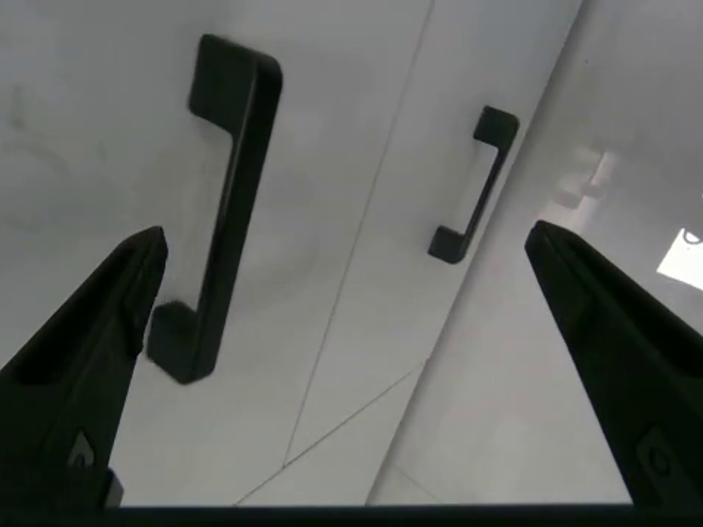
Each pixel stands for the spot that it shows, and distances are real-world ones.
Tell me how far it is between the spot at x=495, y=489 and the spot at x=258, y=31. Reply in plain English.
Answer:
Somewhere around 0.559m.
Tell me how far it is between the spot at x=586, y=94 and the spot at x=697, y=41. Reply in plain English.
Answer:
Somewhere around 0.082m.
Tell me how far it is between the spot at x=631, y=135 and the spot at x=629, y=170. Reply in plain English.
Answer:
Somewhere around 0.030m.
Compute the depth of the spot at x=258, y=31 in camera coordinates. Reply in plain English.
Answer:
Roughly 0.135m from the viewpoint.
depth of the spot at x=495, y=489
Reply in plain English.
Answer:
0.548m, roughly.
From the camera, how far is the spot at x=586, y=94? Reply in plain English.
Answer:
The spot at x=586, y=94 sits about 0.447m away.
